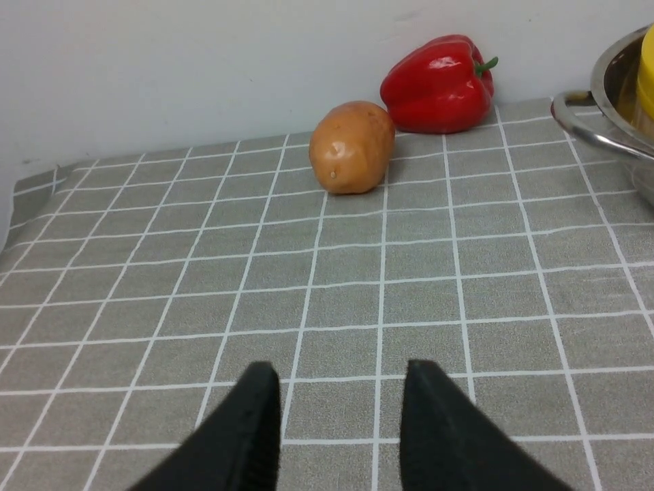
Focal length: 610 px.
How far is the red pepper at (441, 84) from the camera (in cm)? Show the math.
Actual size ≈ 9.3 cm
Edge pixels: (381, 84), (493, 84)
Size in the image = 493 - 381 = 112 px
Depth = focal length · actual size / size in the image = 610 · 9.3 / 112 = 50.7 cm
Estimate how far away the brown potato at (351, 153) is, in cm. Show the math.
Actual size ≈ 7.2 cm
Edge pixels: (351, 101), (351, 193)
Size in the image = 193 - 101 = 92 px
Depth = focal length · actual size / size in the image = 610 · 7.2 / 92 = 47.7 cm
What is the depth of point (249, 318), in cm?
38.0
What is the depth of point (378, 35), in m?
0.524
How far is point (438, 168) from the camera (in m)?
0.483
